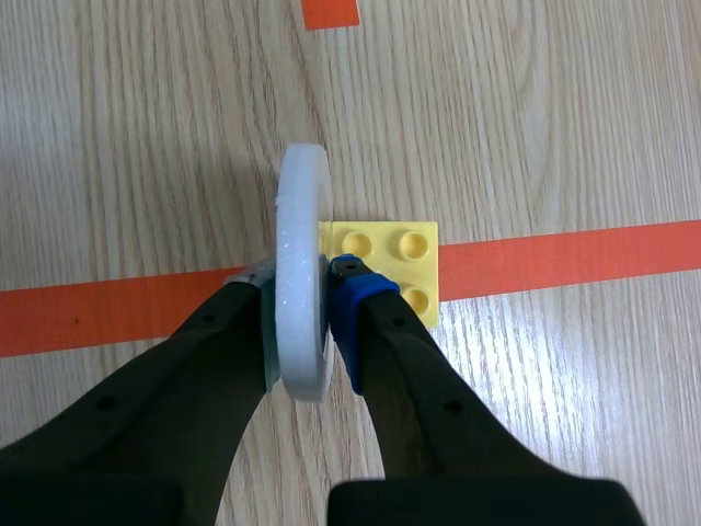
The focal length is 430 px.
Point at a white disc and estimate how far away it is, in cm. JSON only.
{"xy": [302, 203], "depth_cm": 8.1}
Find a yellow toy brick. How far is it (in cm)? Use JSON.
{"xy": [400, 249], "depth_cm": 13.0}
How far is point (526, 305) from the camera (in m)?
0.160
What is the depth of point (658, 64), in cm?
17.6
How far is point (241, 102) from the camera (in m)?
0.145
